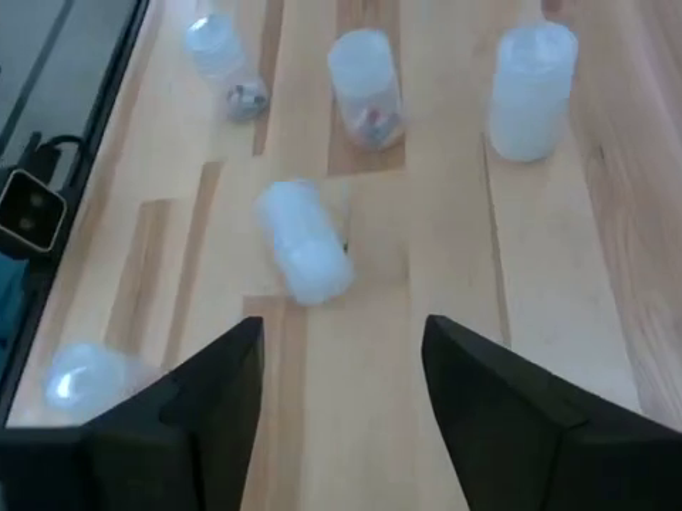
Input: What distance separates the tipped white bottle at pixel (304,261) from the camera?
[1] 222 millimetres
[2] 400 millimetres
[3] 721 millimetres
Output: 1
Input: Identify whichever of pixel (252,415) and pixel (434,193) lies farther from the camera.
[1] pixel (252,415)
[2] pixel (434,193)
Output: 2
Input: At what distance from the camera does pixel (469,168) appear?
[1] 423 millimetres
[2] 157 millimetres
[3] 695 millimetres
[4] 258 millimetres
Output: 4
Input: Could you work out the distance between pixel (252,415) and pixel (480,97)?
[1] 155 millimetres
[2] 61 millimetres
[3] 248 millimetres
[4] 97 millimetres
Output: 3
